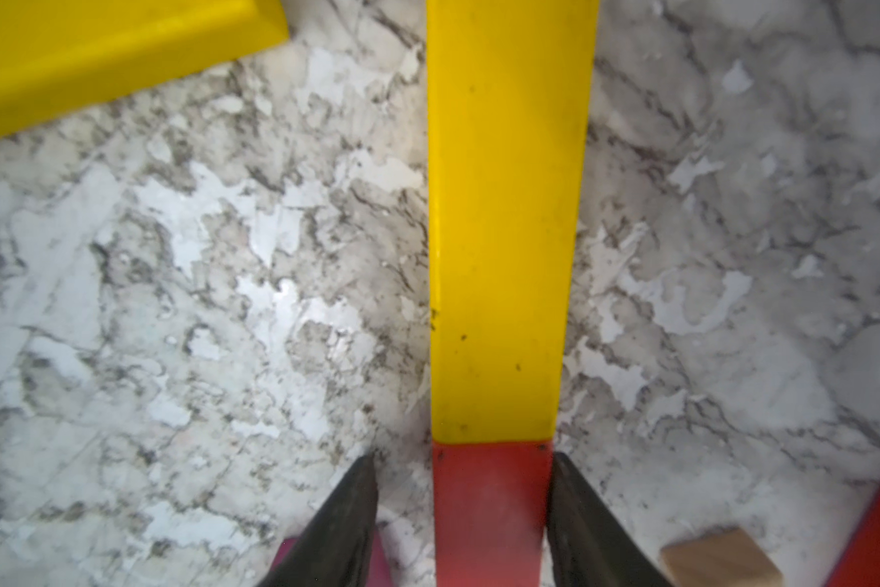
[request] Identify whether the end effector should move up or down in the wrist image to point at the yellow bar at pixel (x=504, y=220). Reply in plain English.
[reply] Should be up.
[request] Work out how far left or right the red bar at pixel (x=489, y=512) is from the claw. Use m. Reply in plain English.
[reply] 0.009 meters right, more or less.
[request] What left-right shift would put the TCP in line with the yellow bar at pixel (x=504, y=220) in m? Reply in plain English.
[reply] From here, 0.010 meters right.
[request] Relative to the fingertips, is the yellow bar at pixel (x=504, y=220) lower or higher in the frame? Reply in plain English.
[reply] The yellow bar at pixel (x=504, y=220) is higher in the frame.
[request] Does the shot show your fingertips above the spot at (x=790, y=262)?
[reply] No.
